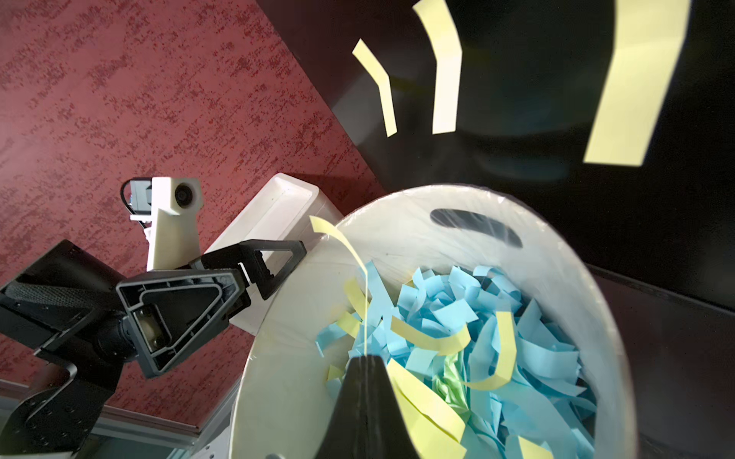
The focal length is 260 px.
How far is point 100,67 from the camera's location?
0.432 metres

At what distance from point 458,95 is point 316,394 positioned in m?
0.292

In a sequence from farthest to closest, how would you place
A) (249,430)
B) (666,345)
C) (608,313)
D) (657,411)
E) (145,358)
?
(666,345), (657,411), (249,430), (145,358), (608,313)

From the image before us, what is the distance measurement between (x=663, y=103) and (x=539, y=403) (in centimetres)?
16.4

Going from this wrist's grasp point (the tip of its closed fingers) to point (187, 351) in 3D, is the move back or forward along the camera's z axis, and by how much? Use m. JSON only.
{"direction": "forward", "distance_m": 0.082}

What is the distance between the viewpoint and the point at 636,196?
0.500 ft

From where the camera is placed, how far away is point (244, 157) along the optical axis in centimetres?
58.3

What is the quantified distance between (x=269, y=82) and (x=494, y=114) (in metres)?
0.548

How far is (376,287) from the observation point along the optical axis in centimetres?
32.3

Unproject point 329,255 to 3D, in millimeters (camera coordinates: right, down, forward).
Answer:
(-38, 32, 293)

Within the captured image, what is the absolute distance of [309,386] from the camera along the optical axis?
274 millimetres

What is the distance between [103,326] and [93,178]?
1.218ft

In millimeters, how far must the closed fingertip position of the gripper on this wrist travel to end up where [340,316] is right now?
230

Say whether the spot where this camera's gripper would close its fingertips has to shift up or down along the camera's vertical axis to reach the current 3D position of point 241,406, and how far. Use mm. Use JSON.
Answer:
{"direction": "down", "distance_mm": 87}

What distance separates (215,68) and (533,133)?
589 mm

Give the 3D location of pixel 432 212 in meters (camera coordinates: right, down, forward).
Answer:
(0.069, -0.011, 0.256)

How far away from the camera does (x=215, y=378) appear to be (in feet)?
2.179

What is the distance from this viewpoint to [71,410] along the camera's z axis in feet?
0.722

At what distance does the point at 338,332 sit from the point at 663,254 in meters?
0.288

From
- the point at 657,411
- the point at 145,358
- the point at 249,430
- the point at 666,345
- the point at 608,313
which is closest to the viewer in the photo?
the point at 608,313

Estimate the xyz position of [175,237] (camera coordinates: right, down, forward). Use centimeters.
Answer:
(-17.0, 1.1, 23.3)

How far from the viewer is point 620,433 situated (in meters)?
0.098

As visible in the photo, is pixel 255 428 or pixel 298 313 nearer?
pixel 255 428

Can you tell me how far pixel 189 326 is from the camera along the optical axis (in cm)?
18.6

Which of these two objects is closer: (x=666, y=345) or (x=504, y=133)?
(x=504, y=133)

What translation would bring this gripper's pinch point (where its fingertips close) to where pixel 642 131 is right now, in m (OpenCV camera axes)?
(0.110, -0.085, 0.007)

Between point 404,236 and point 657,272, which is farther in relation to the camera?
point 404,236
